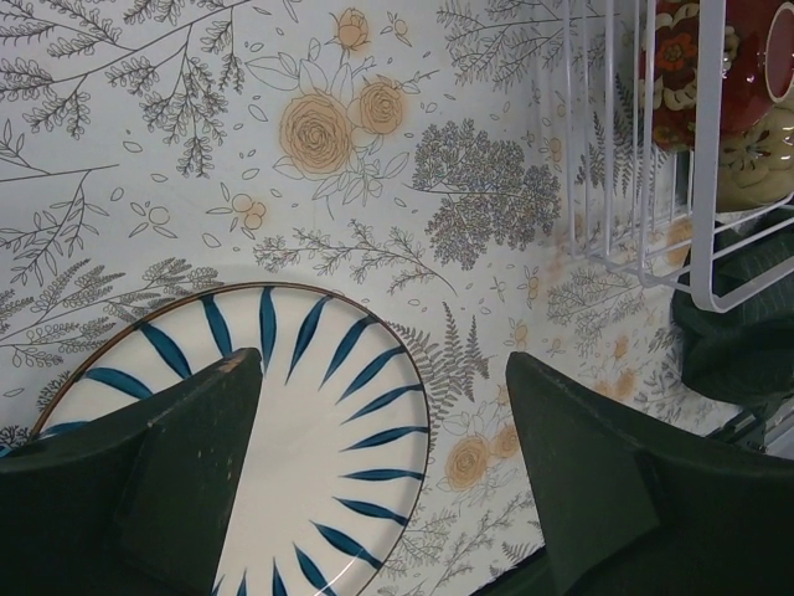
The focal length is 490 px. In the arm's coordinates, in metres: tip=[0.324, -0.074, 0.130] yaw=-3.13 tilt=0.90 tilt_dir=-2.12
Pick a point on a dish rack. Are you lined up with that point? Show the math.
Dish rack: at (705, 162)
Where the gripper would land if lowered straight down: (266, 313)
Gap right in the picture ≈ 0.179 m
Gap up in the picture ≈ 0.074 m
Picture right, in the arm's axes = (cos(yaw), sin(yaw)) = (cos(-3.13), sin(-3.13)) = (-1.000, -0.012)
Picture up, in the arm's axes = (-sin(yaw), cos(yaw)) = (0.012, -1.000)
Move = gap right × picture right + gap up × picture up = 0.179 × (-1.000, -0.012) + 0.074 × (0.012, -1.000) = (-0.178, -0.076) m
Target = tip + move = (0.324, -0.074) + (-0.178, -0.076) = (0.146, -0.150) m
Length of the move = √((-0.178)² + (-0.076)²) = 0.194 m
Lined up (within 0.02 m)? 0.194 ≥ 0.02, so no
